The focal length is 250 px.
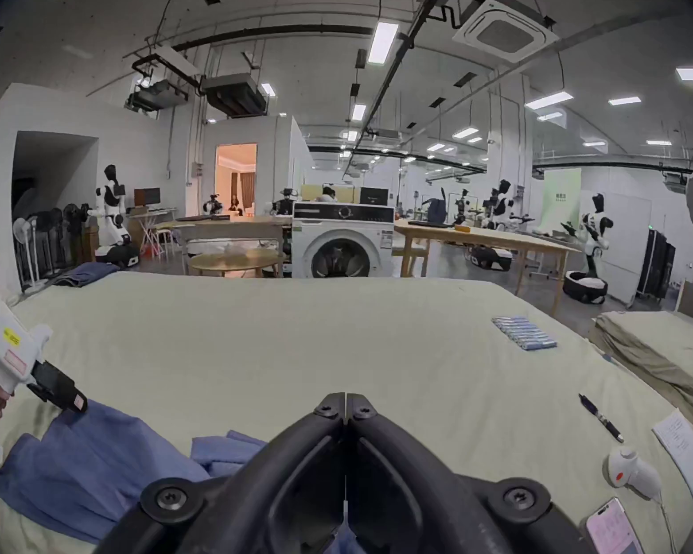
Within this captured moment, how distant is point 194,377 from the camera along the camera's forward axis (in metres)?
0.37

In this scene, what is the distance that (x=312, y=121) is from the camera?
7.79 metres

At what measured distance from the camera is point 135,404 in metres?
0.27

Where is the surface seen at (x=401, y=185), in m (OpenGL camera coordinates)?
(1.819, 3.060, -7.939)

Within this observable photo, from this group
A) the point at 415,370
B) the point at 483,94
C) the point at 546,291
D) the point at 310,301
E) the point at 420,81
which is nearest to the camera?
the point at 415,370

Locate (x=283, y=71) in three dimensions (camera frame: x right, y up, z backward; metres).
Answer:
(-1.913, 6.337, -5.929)

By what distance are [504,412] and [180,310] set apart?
2.578ft

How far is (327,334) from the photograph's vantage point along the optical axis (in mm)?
558

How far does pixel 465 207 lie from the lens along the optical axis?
6.38 metres

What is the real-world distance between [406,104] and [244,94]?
608.0 cm

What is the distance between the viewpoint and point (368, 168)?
7996 mm

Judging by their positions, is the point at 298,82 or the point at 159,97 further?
the point at 298,82

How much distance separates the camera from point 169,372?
36.6 cm

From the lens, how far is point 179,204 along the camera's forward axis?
5.06 metres

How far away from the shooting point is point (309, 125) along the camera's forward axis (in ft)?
25.68

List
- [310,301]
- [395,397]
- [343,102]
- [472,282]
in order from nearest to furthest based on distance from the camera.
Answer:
[395,397] → [310,301] → [472,282] → [343,102]

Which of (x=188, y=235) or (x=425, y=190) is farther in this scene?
(x=425, y=190)

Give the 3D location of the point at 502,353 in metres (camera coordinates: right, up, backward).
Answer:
(0.358, -0.172, -0.489)

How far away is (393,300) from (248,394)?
54.0 centimetres

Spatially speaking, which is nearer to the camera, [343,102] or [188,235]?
[188,235]

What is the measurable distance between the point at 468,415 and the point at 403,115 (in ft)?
32.56

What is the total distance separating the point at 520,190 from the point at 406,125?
15.912 feet

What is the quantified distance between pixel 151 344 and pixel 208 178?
670.5 centimetres
